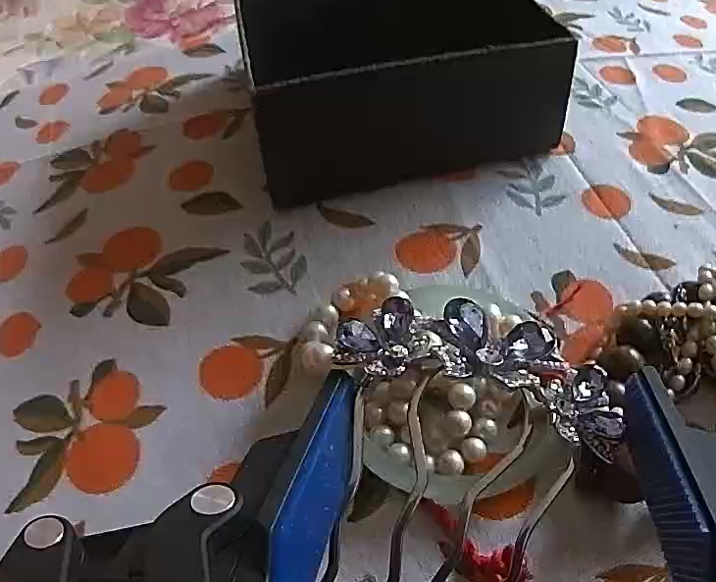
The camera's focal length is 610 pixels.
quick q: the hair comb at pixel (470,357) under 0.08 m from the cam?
No.
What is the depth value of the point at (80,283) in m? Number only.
0.225
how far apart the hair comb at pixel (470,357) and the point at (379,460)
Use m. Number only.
0.060
